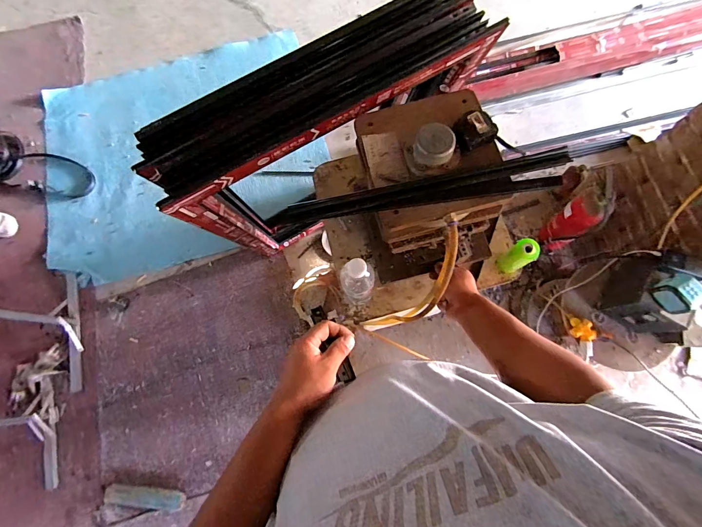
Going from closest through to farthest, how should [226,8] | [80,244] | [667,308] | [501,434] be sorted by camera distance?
[501,434]
[667,308]
[80,244]
[226,8]

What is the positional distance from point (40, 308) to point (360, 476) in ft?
6.25

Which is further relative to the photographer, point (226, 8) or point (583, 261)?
point (226, 8)

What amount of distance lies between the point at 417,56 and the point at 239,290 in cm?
133.4

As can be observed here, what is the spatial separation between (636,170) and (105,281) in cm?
239.1

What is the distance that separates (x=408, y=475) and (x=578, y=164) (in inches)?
71.69

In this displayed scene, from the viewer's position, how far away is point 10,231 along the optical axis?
1.80 metres

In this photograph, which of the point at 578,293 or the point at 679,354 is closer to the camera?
the point at 578,293

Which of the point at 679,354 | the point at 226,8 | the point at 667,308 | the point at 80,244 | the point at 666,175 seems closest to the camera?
the point at 667,308

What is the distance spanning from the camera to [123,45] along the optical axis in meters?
2.06

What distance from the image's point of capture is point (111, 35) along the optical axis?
205.9cm

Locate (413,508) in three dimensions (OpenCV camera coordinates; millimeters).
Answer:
(49, 192, 272)

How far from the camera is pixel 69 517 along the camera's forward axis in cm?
152.4

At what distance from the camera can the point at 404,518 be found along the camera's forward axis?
0.27 meters

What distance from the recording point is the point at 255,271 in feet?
5.46

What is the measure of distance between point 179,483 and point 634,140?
8.856 feet

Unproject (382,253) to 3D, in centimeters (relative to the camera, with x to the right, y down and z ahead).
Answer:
(6.8, -2.2, 75.4)

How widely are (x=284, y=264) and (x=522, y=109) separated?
1.46m

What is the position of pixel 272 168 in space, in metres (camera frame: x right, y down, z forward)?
(-0.406, -0.492, 1.803)

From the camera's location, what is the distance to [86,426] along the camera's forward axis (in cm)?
157.7

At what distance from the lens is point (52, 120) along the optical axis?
6.484 ft

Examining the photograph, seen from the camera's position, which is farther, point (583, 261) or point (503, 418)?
point (583, 261)

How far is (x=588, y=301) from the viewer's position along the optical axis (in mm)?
1258
